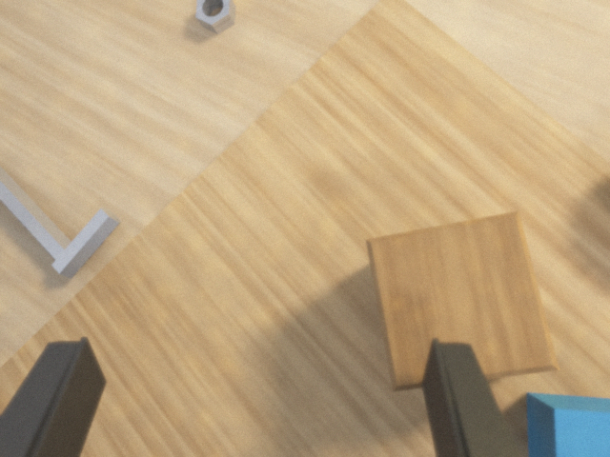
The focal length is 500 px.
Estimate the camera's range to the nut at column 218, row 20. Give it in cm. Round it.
18 centimetres
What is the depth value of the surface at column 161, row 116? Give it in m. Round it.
0.19 metres
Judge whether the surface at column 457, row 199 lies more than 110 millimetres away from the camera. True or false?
true
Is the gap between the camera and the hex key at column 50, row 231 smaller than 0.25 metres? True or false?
true
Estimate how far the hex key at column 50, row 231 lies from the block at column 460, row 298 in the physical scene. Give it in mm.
143 millimetres
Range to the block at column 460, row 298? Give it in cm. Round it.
12 centimetres
